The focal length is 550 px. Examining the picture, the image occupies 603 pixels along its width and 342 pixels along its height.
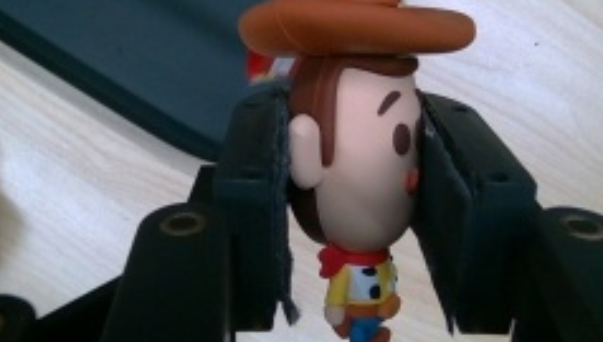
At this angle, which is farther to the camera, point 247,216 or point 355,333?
point 355,333

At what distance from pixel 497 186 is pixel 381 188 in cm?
2.3

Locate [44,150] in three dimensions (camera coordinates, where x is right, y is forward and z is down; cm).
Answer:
(-14.4, 31.0, -1.2)

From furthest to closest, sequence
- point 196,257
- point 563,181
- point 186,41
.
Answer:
point 563,181, point 186,41, point 196,257

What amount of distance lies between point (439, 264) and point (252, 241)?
0.031m

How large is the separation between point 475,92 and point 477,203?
26.1 centimetres

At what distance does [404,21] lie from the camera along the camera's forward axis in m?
0.083

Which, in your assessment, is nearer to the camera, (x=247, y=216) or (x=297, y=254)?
(x=247, y=216)

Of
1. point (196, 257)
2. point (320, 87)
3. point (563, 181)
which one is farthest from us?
point (563, 181)

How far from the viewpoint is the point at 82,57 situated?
0.998ft

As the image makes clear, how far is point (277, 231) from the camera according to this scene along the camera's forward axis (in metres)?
0.081

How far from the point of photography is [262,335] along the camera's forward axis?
12.80 inches

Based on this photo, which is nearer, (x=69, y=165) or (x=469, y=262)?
(x=469, y=262)

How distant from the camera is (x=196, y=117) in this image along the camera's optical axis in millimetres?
310

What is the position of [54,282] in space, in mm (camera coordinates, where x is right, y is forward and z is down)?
(-139, 317, 62)

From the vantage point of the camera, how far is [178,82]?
308 millimetres

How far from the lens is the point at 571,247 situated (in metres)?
0.069

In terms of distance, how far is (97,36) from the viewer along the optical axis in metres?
0.303

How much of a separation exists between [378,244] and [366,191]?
0.034 feet

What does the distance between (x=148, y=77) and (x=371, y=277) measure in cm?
24.2

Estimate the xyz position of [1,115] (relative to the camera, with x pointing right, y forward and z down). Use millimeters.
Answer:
(-168, 307, -31)

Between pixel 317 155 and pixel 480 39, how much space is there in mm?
257

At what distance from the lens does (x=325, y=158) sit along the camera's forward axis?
3.65 inches
